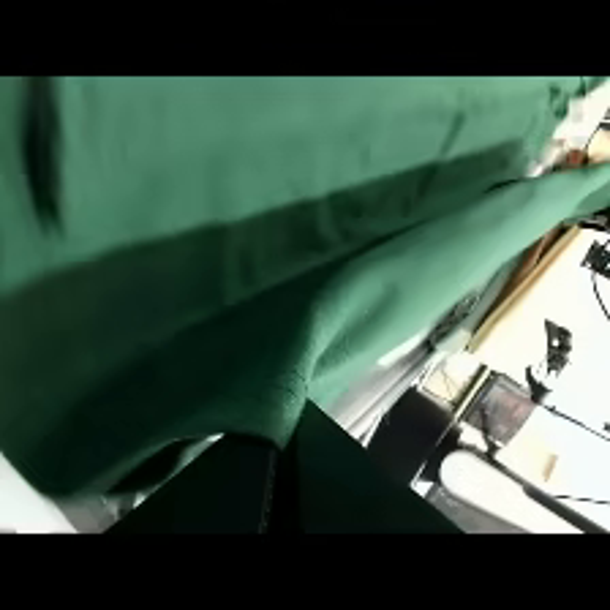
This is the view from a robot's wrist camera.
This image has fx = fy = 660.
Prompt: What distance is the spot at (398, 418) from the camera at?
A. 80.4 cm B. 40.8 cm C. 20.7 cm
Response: A.

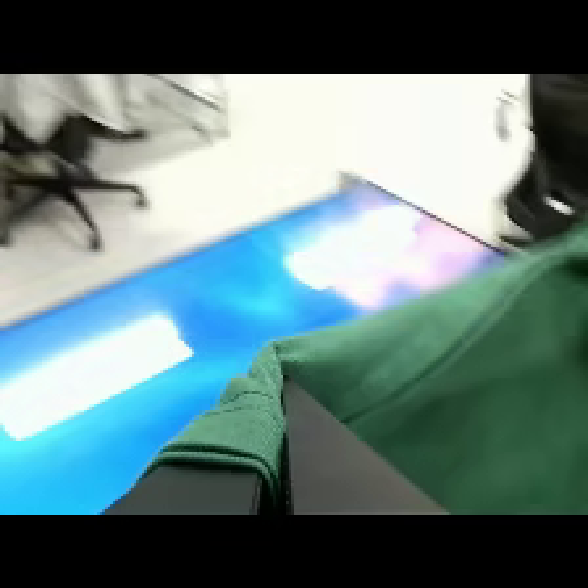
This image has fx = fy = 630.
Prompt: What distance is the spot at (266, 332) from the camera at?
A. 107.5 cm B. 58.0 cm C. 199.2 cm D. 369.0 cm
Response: A.

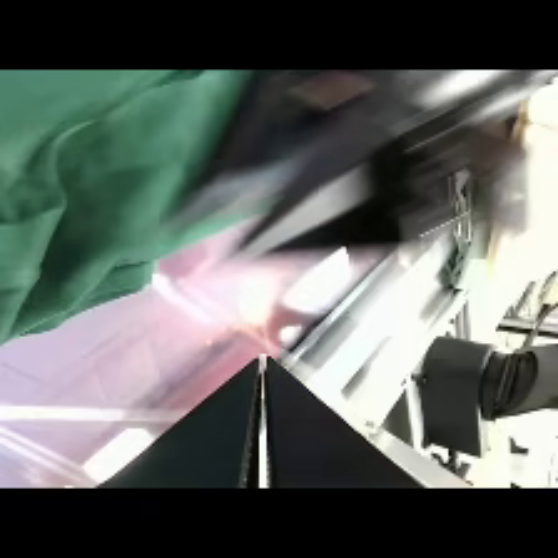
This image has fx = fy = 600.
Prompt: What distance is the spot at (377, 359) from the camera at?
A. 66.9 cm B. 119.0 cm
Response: A.

